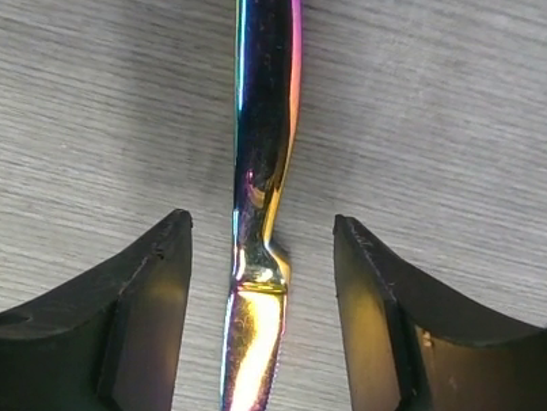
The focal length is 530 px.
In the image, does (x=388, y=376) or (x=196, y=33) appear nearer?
(x=388, y=376)

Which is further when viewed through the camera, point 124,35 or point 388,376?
point 124,35

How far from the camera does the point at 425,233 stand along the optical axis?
0.549 ft

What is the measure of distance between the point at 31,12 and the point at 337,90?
81mm

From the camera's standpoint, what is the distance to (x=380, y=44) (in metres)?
0.135

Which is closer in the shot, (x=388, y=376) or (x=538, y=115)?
(x=388, y=376)

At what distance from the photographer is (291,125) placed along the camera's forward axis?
0.460 feet

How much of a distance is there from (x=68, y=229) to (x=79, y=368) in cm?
11.3

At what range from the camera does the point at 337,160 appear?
0.153m

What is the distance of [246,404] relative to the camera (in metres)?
0.198

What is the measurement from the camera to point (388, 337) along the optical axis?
7.8 centimetres

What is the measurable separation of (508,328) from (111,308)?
0.189 feet

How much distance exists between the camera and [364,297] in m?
0.100

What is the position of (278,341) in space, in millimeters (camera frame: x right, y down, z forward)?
(2, 46, 185)

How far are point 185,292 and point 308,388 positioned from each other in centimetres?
9.2

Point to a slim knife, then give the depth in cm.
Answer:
(266, 86), 13.3 cm

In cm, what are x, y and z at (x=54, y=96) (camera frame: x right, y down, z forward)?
(-6.0, -3.0, 14.3)

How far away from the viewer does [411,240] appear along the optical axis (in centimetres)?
16.8
